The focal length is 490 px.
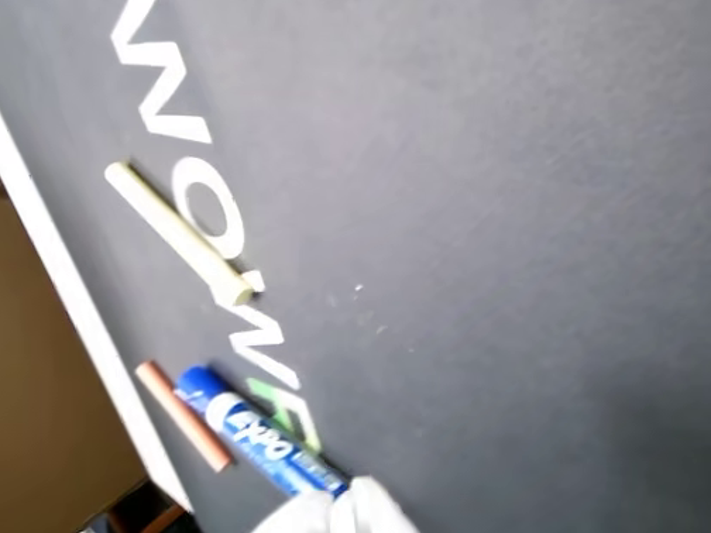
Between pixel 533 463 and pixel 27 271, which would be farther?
pixel 27 271

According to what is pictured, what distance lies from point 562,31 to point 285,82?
0.215ft

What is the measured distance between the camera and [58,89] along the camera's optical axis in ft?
0.699

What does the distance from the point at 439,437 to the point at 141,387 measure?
10.38 inches

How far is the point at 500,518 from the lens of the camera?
0.139 metres

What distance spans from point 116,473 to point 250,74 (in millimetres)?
546

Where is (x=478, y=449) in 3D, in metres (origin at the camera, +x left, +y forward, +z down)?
(-0.033, 0.133, 0.049)

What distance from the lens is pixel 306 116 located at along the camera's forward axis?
0.122m

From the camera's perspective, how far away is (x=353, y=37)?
0.103 metres

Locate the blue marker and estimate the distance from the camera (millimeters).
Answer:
(265,432), 201 millimeters

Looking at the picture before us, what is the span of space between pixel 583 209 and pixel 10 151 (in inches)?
13.60

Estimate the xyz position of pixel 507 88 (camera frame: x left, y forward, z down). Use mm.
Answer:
(-26, 88, -31)

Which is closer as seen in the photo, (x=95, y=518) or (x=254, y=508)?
(x=254, y=508)

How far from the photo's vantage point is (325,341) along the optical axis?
0.522 feet

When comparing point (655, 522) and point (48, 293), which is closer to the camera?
point (655, 522)

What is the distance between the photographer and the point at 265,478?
0.824 ft

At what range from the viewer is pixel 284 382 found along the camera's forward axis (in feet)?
0.626

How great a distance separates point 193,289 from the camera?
21.0 centimetres
